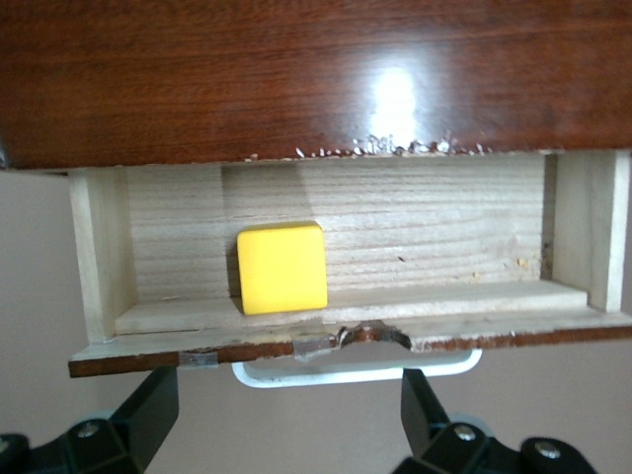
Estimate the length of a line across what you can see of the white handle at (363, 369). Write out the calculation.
Actual size ≈ 16.8 cm
Edges: (236, 376), (477, 363)
Size in pixels = sqrt((477 - 236)^2 + (376 - 363)^2) = 241 px
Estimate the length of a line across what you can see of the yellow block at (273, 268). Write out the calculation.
Actual size ≈ 5.0 cm
Edges: (239, 271), (325, 264)
Size in pixels = sqrt((325 - 239)^2 + (271 - 264)^2) = 86 px
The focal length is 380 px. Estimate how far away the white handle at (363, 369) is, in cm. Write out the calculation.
Depth = focal length * actual size / size in pixels = 380 * 16.8 / 241 = 26.5 cm
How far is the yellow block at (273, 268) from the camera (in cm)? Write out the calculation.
Depth = focal length * actual size / size in pixels = 380 * 5.0 / 86 = 22.1 cm
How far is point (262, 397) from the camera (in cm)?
41.0
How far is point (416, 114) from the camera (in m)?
0.184
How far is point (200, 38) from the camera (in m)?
0.174
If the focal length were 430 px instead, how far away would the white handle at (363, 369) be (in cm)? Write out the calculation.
Depth = focal length * actual size / size in pixels = 430 * 16.8 / 241 = 30.0 cm
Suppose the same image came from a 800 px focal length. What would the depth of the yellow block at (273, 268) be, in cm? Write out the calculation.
Depth = focal length * actual size / size in pixels = 800 * 5.0 / 86 = 46.5 cm
